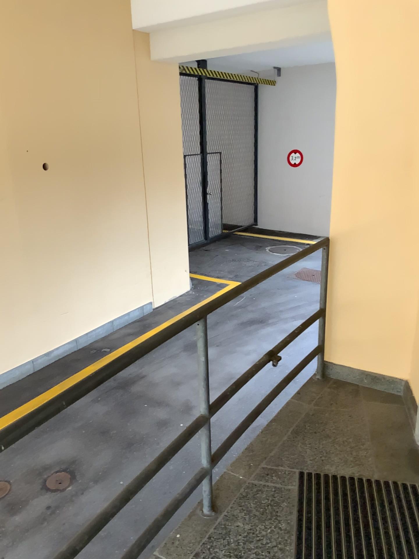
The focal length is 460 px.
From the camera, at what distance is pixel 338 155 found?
2.69m

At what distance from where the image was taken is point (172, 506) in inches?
71.6

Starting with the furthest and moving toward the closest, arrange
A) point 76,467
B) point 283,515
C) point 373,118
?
point 76,467 > point 373,118 > point 283,515

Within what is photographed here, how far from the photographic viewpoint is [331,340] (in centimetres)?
302

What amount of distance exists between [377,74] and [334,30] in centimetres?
37

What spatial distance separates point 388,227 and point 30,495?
304 cm

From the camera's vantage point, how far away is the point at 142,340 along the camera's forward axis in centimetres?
149

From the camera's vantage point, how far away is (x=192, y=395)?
14.9 ft

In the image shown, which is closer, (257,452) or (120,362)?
(120,362)

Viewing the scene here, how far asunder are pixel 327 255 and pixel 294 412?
38.1 inches

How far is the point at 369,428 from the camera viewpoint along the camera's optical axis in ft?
8.27

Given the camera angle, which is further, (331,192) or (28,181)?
(28,181)

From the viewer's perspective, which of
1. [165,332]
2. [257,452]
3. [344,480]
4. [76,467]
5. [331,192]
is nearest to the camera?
[165,332]

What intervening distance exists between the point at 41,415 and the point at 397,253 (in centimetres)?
216

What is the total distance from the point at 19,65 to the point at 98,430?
353 centimetres

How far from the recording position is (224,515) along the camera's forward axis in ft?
6.43

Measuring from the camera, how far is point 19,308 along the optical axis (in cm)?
493

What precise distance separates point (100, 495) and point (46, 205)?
305cm

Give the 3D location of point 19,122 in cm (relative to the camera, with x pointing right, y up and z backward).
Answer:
(-188, 150, -459)

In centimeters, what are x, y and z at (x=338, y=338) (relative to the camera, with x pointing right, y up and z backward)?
(84, -42, -300)

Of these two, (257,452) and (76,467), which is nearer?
(257,452)

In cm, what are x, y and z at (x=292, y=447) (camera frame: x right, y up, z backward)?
(43, -90, -238)

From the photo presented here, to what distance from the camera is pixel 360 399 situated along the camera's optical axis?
9.22ft
